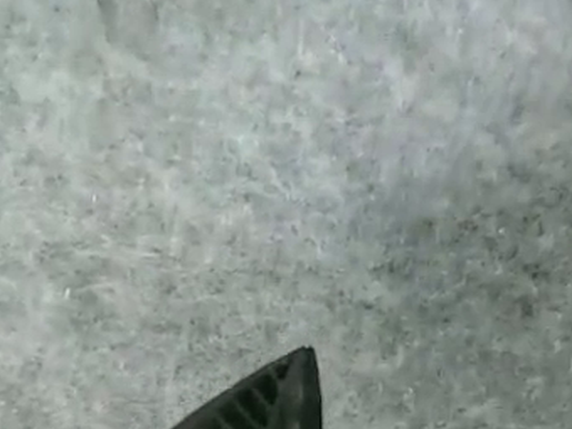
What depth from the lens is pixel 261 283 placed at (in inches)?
6.69

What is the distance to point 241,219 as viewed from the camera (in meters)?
0.169

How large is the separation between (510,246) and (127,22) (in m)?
0.097

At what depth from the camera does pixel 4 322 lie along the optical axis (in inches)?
6.60

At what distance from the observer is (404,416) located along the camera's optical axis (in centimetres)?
17.2

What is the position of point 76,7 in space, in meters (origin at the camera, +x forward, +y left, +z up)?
(0.167, 0.043, 0.043)

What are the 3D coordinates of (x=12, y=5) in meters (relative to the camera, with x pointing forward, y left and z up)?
(0.167, 0.056, 0.043)

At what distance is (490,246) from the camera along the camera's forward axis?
0.172 metres

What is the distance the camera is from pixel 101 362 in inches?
6.62

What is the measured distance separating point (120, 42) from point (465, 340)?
0.100 metres

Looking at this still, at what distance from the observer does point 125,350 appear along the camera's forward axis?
0.553 ft

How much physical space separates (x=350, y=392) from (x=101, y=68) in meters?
0.089

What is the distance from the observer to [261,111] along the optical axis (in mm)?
169

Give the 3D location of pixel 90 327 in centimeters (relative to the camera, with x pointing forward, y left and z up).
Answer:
(16.8, 4.2, -2.4)

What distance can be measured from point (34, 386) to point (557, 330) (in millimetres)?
117

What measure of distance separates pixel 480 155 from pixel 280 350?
6.3 cm

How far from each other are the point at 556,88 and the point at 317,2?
2.26 inches

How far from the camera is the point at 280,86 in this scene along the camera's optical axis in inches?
6.65
